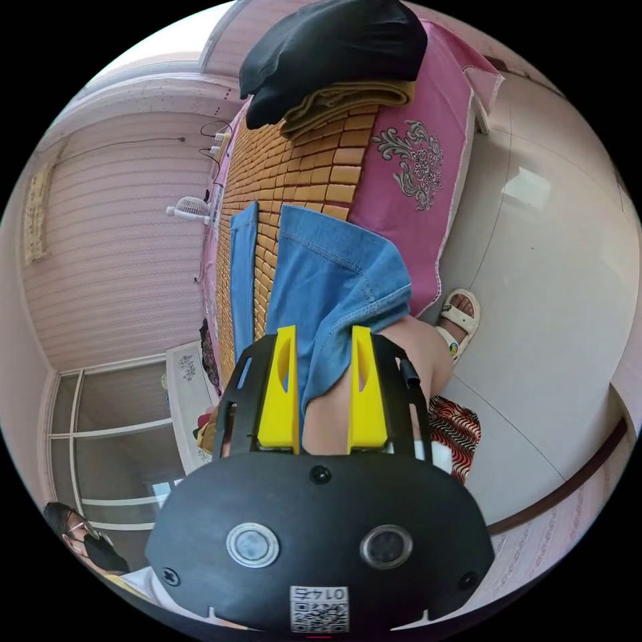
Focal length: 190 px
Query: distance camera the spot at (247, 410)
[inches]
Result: I'd estimate 2.6 inches.
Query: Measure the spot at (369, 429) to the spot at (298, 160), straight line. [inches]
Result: Approximately 11.6 inches.
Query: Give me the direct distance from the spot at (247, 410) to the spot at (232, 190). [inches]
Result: Straight line: 26.4 inches.
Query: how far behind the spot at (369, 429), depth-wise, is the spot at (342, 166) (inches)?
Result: Estimated 3.3 inches.
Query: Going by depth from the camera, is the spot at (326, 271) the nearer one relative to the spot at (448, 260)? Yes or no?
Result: yes
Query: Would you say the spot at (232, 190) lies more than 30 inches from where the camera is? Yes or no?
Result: no
